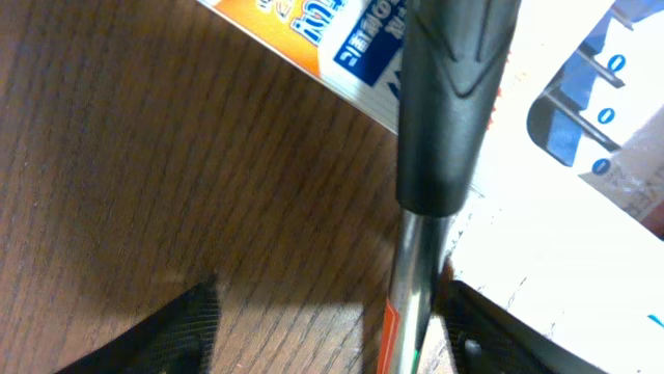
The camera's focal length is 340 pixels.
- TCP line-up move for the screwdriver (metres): right: 0.018 / up: 0.071
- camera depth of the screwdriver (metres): 0.046
